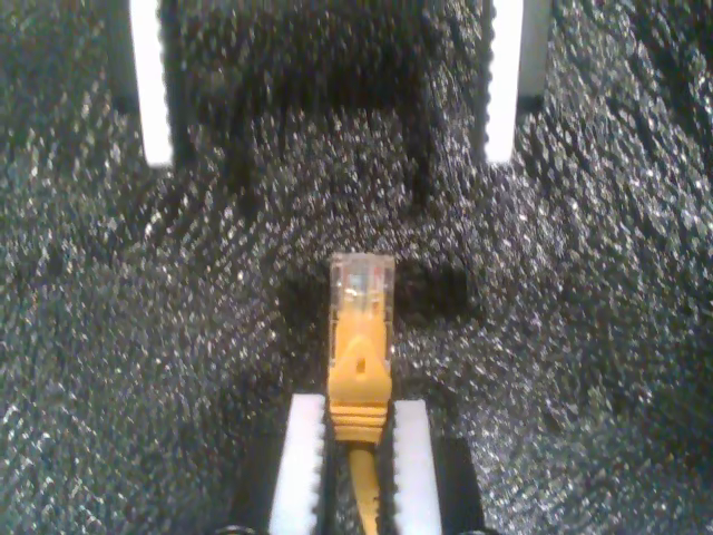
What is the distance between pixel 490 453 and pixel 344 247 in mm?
142

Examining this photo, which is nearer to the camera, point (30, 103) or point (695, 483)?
point (695, 483)

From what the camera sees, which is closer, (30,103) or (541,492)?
(541,492)

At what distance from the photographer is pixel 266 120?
0.413 m

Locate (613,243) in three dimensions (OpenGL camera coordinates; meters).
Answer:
(0.143, 0.012, -0.394)

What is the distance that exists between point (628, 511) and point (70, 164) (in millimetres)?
378

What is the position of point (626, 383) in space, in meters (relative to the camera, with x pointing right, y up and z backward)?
(0.146, -0.067, -0.382)

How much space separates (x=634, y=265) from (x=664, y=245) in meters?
0.021

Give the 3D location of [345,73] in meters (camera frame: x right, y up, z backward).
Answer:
(-0.012, 0.117, -0.416)

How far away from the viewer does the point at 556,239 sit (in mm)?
396

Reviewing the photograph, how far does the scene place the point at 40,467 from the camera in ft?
1.277

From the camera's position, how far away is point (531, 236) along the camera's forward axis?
15.61 inches

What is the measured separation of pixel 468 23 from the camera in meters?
0.417

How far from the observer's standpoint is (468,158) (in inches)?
15.96

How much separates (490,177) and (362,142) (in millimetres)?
79

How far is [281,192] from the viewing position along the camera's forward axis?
1.331 ft

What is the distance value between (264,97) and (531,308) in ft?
0.668

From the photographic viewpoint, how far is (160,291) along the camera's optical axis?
399 millimetres

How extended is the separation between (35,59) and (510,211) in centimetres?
30.8

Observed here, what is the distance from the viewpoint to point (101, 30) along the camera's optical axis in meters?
0.426
